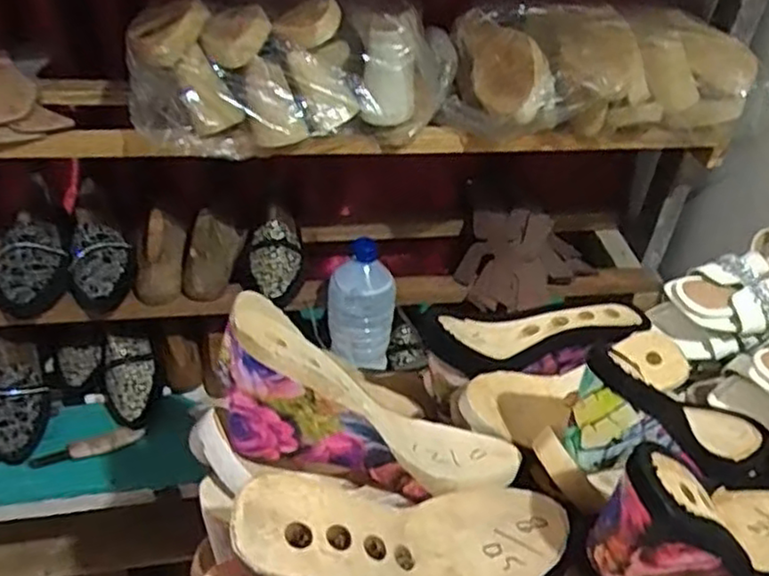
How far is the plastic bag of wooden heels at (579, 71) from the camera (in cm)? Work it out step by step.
Edges: (456, 71), (758, 71)
Actual size ≈ 37.1 cm
Size in the image = 758 − 456 = 302 px
Focal length ≈ 690 px
Distance = focal length × actual size ÷ size in the image = 690 × 37.1 ÷ 302 = 84.8 cm
